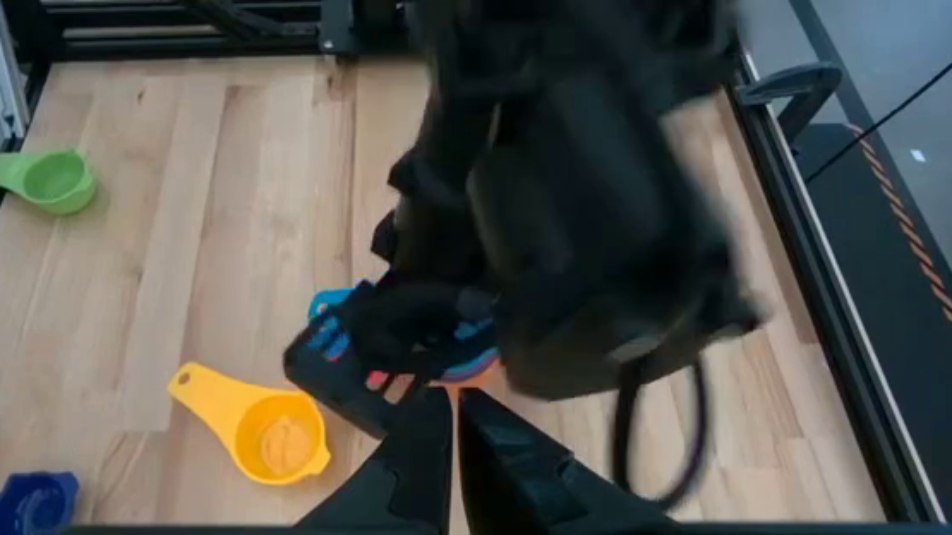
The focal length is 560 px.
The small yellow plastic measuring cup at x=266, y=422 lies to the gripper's left.
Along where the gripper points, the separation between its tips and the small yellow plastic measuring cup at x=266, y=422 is 263 millimetres.
